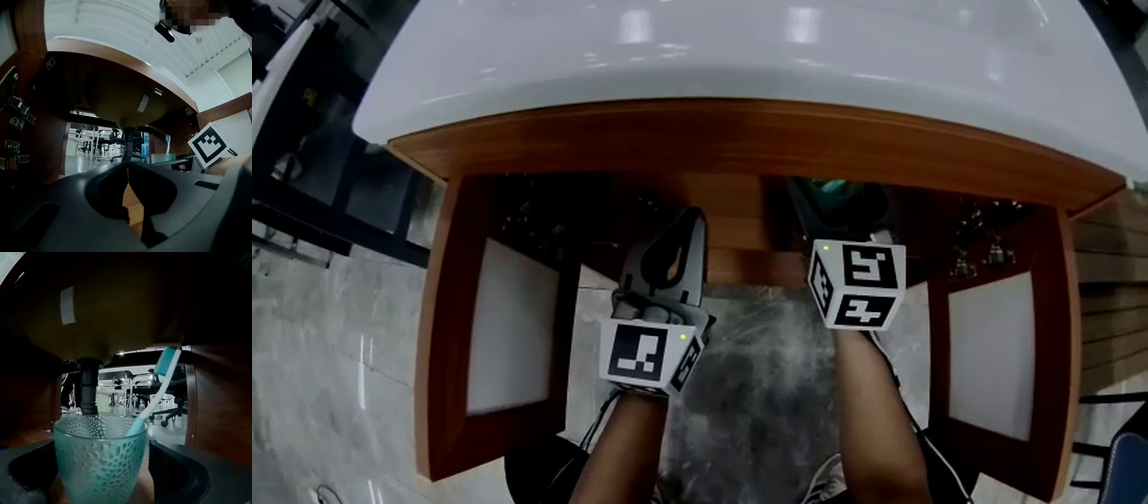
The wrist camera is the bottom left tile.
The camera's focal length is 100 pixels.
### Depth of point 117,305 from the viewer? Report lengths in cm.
approx. 13.6 centimeters

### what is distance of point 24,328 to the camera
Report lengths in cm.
approx. 15.0 centimeters

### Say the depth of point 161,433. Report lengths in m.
approx. 0.754 meters

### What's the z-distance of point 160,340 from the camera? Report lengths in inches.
approx. 14.3 inches

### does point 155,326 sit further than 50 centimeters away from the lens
no

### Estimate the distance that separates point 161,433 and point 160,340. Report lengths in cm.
approx. 72.8 centimeters

